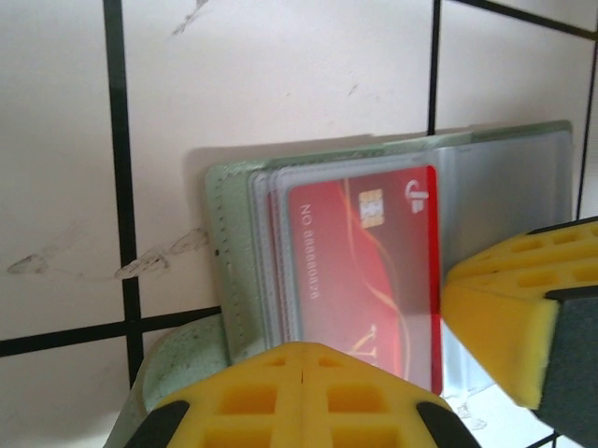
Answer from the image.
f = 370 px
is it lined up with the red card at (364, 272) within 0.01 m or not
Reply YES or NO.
NO.
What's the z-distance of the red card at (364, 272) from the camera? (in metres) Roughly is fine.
0.12 m.
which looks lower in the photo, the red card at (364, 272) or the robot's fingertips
The robot's fingertips.
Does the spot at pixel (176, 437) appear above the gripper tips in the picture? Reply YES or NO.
NO.
